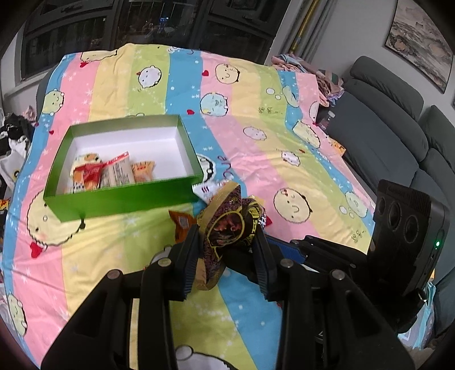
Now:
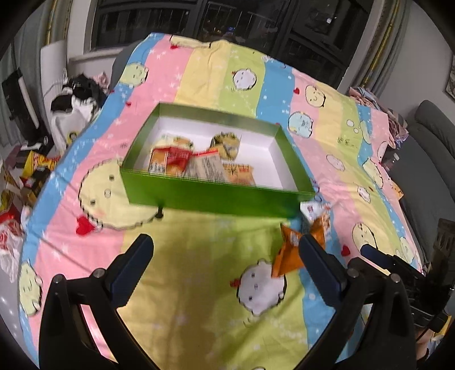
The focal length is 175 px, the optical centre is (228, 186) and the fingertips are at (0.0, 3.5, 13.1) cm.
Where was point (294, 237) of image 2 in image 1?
[183, 220]
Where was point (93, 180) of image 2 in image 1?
[34, 211]
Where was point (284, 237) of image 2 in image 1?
[175, 221]
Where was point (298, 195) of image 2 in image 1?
[190, 179]
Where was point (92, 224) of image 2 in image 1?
[40, 247]
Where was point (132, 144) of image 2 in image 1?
[49, 173]
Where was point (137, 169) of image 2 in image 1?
[60, 193]
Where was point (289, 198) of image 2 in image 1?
[184, 184]
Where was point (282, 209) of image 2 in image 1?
[182, 195]
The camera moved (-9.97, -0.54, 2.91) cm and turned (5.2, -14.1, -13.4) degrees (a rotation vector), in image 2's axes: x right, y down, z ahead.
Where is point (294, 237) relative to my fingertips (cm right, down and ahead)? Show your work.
Match in image 1: (183, 220)
Lens distortion: too large to triangulate
Depth by eye ≈ 20.3 cm
Right of the camera ≈ 8.4 cm
Down from the camera ≈ 6.5 cm
Offset = (right, down, depth) − fingertips = (8.4, 6.5, 20.3) − (0.0, 3.5, 13.1) = (8.4, 3.0, 7.2) cm
Would closing now pinch that exact spot? no
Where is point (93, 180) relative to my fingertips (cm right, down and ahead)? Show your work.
Match in image 1: (34, 211)
Lens distortion: too large to triangulate
Depth by eye ≈ 21.3 cm
Right of the camera ≈ -21.0 cm
Down from the camera ≈ -0.9 cm
Offset = (right, down, depth) − fingertips = (-21.0, -0.9, 21.3) − (0.0, 3.5, 13.1) = (-21.0, -4.4, 8.2) cm
Would closing now pinch that exact spot? no
